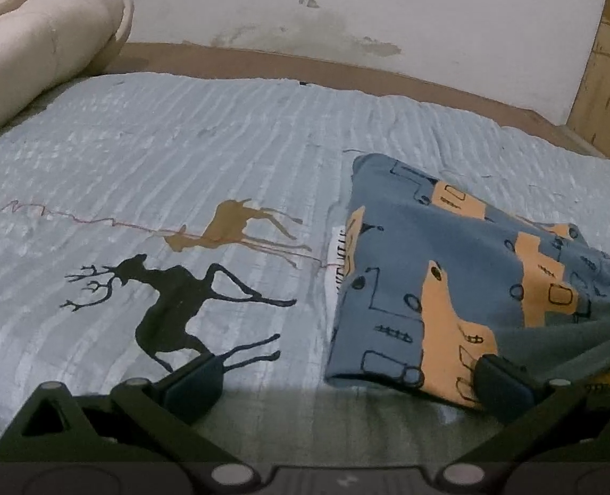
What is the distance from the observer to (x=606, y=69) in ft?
3.241

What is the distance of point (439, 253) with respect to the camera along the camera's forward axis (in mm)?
192

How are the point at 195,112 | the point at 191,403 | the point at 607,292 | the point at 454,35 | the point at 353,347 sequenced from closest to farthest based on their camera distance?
the point at 191,403 → the point at 353,347 → the point at 607,292 → the point at 195,112 → the point at 454,35

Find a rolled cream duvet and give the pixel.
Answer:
(10, 56)

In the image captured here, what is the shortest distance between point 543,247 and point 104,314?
9.49 inches

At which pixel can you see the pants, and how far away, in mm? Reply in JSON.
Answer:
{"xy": [451, 280], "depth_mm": 181}

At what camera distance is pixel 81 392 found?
11.6 cm

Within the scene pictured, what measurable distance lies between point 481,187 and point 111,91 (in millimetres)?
520

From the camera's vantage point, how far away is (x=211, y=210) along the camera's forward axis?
9.92 inches

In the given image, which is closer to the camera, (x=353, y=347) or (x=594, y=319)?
(x=353, y=347)

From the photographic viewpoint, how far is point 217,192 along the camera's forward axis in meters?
0.274

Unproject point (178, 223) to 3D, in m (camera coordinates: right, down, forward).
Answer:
(-0.077, -0.015, 0.233)

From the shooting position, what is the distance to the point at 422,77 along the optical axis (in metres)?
1.289

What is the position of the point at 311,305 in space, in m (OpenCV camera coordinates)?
(0.003, 0.027, 0.180)

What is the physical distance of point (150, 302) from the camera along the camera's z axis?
16.9cm

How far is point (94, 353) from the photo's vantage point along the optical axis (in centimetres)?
13.2

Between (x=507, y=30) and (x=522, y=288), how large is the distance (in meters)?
1.382

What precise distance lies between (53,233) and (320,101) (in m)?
0.420

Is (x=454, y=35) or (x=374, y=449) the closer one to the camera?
(x=374, y=449)
